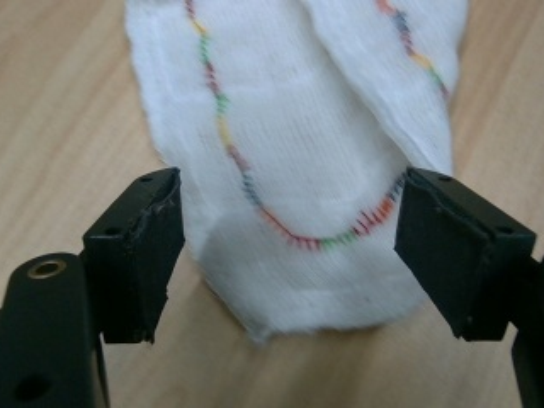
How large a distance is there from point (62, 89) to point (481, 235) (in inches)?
5.94

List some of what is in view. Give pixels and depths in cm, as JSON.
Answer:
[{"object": "cloth", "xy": [298, 128], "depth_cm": 11.1}]

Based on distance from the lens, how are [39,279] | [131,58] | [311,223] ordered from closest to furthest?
[39,279], [311,223], [131,58]

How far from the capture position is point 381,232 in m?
0.102

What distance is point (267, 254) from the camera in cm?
9.9

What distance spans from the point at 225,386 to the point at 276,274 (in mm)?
38

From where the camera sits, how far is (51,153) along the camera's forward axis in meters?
0.133

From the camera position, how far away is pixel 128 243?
6.8cm

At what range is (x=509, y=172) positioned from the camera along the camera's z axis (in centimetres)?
12.9

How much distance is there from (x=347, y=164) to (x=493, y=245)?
0.048 meters

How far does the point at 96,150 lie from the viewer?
133mm

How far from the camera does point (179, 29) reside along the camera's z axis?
0.472ft

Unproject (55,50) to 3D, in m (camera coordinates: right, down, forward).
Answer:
(-0.089, -0.063, 0.150)

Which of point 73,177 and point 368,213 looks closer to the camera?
point 368,213

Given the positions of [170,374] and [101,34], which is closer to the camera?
[170,374]

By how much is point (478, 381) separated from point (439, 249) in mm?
54

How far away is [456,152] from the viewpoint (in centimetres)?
13.2

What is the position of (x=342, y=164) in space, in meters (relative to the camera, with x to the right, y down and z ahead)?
(0.020, -0.011, 0.106)
